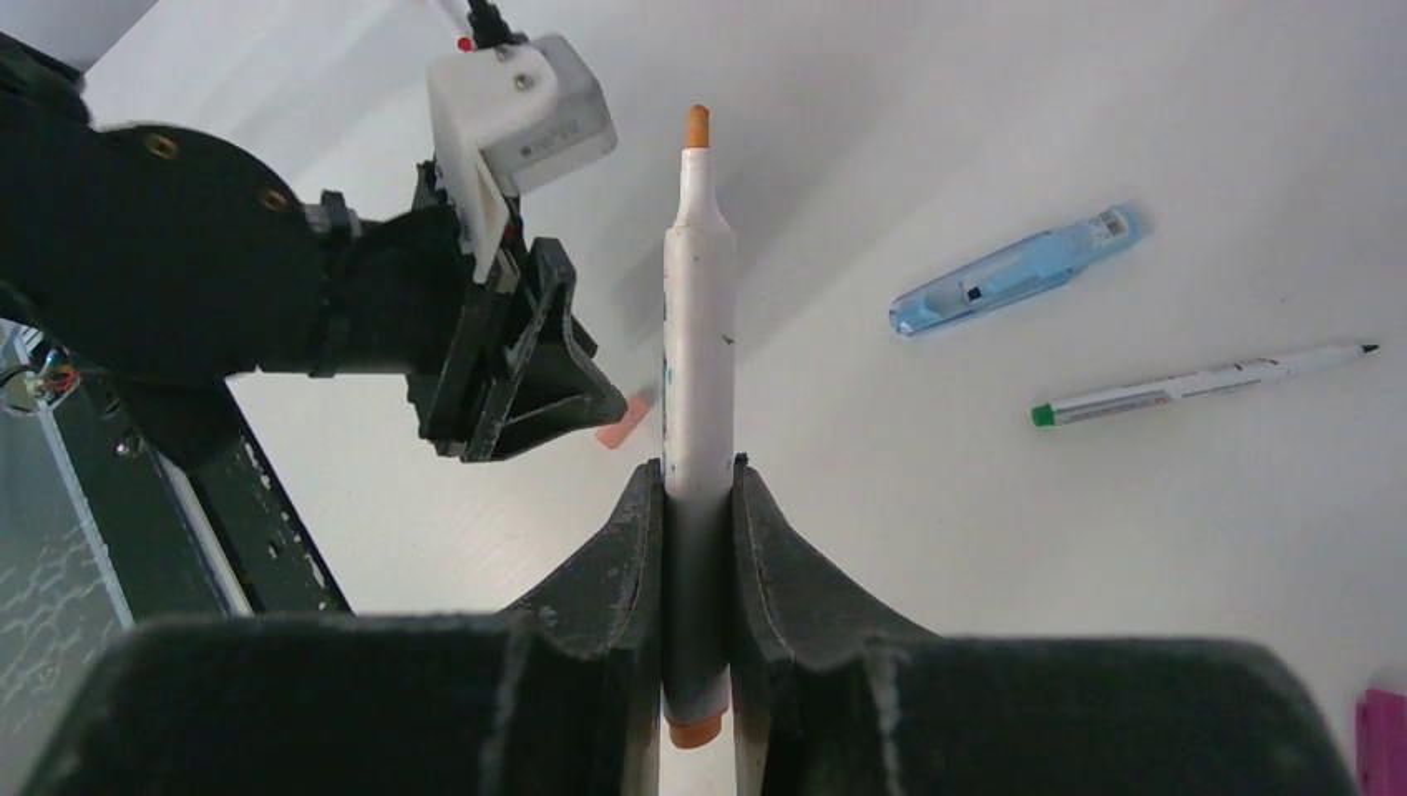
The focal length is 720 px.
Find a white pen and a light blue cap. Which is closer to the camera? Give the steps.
White pen: at (699, 315), depth ≈ 11.8 cm
Light blue cap: at (1012, 274), depth ≈ 33.5 cm
Comparison: 11.8 < 33.5
Closer to the camera: white pen
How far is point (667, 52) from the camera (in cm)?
44.1
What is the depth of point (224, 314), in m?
0.16
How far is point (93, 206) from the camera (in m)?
0.15
